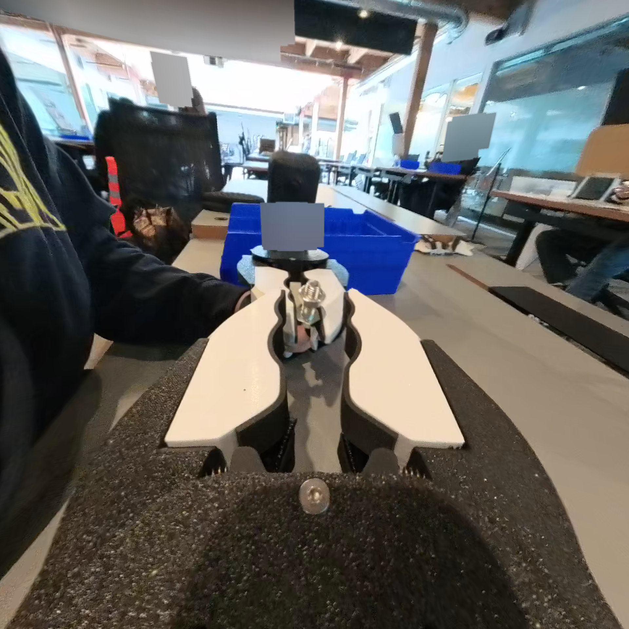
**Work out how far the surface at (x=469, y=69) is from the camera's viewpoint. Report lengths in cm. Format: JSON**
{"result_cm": 468.9}

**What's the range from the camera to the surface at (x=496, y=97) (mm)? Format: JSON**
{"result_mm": 4416}

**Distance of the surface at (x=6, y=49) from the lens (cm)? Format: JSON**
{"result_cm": 404.5}

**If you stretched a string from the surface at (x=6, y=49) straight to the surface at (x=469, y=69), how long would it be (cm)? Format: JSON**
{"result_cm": 751.2}

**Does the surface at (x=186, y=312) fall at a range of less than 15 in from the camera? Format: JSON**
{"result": true}

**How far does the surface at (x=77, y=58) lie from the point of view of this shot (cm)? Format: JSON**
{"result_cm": 461.7}

